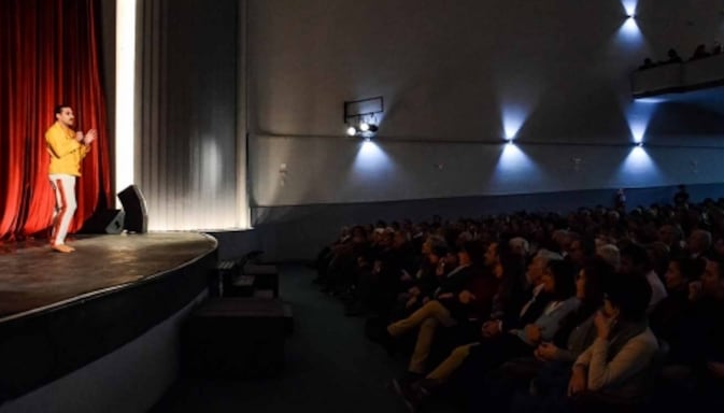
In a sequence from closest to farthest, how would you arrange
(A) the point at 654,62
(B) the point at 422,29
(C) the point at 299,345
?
(C) the point at 299,345, (B) the point at 422,29, (A) the point at 654,62

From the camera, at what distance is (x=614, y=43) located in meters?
14.2

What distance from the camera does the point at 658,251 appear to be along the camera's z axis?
4.33 m

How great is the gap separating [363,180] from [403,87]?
1.82 m

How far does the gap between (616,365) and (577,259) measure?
5.73ft

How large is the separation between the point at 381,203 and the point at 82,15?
228 inches

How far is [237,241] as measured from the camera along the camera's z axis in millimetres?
9517

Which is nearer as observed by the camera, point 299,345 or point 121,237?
point 299,345

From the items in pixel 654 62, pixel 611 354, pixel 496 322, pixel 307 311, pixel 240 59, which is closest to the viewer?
pixel 611 354

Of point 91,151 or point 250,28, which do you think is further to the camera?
point 250,28

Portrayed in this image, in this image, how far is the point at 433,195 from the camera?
40.3 feet

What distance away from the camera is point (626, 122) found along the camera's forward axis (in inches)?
574

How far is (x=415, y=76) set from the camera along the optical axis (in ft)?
38.9

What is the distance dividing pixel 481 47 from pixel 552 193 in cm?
338

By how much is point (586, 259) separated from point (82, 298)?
2405 mm

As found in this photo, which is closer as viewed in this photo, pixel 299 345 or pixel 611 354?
pixel 611 354

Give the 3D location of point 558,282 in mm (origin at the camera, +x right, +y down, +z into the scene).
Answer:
(1018, 392, 3429)

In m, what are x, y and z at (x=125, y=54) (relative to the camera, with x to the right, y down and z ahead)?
(-3.08, -1.98, 8.67)

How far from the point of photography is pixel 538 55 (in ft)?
43.1

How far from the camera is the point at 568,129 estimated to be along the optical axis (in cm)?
1375

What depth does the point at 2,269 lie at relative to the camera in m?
4.40

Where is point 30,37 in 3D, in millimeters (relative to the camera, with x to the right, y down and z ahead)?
(-3387, -1732, 6822)

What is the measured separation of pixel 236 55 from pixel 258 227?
266 centimetres
